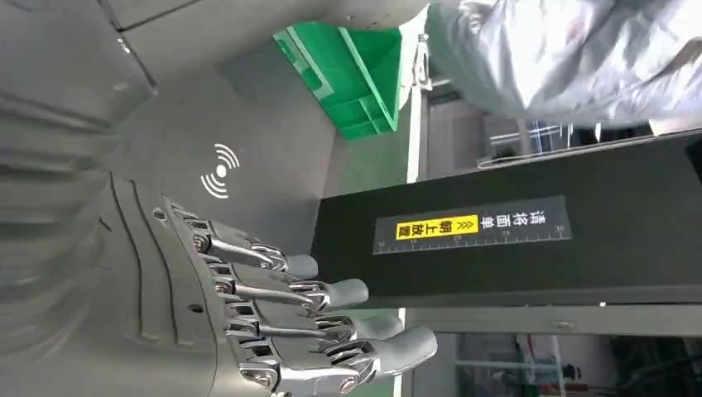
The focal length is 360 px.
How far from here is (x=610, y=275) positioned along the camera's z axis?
11.99 inches

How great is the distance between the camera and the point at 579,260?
321 millimetres

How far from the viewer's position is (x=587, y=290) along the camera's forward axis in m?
0.307

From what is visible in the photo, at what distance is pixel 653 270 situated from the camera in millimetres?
293

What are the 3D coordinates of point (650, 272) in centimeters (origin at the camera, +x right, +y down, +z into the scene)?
(24.8, 5.9, 29.3)

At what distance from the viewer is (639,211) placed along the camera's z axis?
1.056ft

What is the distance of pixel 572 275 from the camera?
1.039 ft

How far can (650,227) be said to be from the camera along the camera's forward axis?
311mm

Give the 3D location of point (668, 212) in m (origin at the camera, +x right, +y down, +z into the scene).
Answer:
(0.279, 0.009, 0.312)

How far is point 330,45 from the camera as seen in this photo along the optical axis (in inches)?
19.45

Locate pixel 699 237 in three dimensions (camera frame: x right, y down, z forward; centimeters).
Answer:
(28.7, 3.0, 29.2)

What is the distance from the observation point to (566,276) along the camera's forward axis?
319mm
